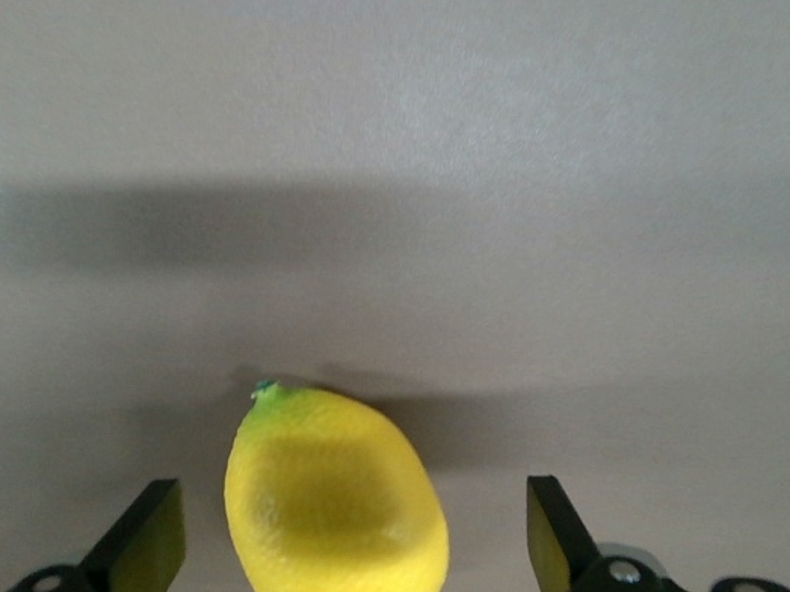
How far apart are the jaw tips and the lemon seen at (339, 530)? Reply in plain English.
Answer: The lemon seen at (339, 530) sits 1.5 centimeters from the gripper's fingertips.
